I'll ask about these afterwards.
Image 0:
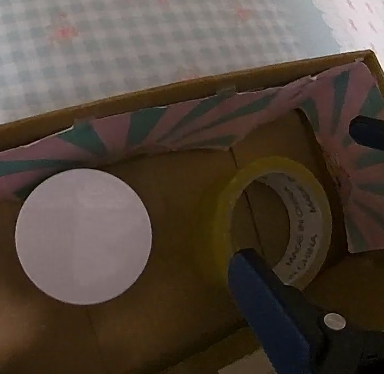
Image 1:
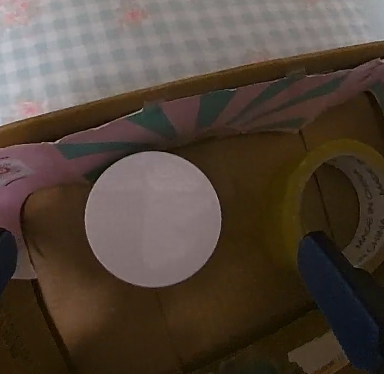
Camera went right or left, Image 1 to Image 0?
right
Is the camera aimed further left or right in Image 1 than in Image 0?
left
